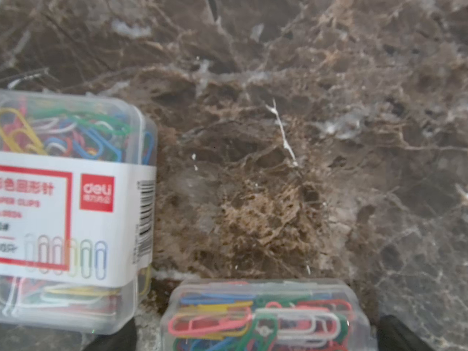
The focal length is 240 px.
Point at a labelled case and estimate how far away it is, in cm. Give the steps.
Position in the image: (50, 128)
Edges: (51, 327), (62, 94)
Span in the image = √((62 - 51)² + (327 - 94)²) = 233 px
True span ≈ 7.1 cm
Distance = focal length · true span / span in the image = 240 · 7.1 / 233 = 7.3 cm
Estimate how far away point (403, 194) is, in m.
0.097
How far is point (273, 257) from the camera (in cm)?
9.9
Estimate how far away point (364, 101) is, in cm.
9.5
